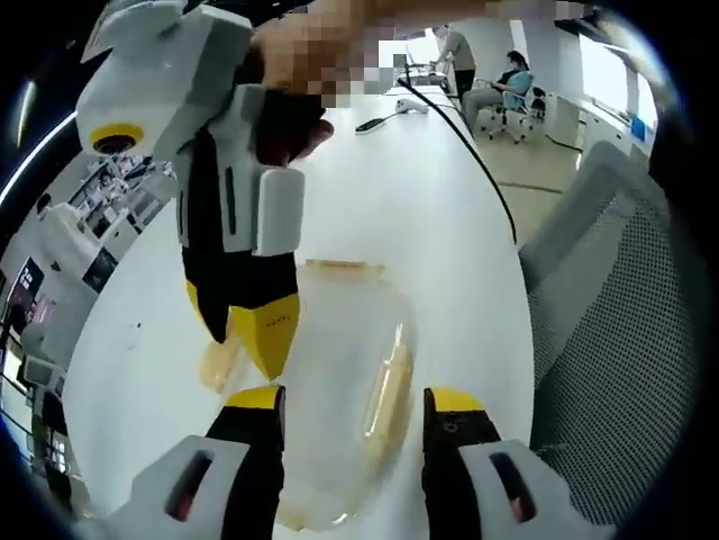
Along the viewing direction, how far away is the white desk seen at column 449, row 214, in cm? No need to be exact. ~30cm
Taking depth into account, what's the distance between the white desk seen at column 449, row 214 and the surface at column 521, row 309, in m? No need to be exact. ~0.16m
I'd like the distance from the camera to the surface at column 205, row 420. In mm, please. ~187mm
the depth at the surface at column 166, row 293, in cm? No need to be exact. ~35cm
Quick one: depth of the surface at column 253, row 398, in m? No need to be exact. ~0.09m
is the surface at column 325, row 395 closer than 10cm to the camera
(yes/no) no
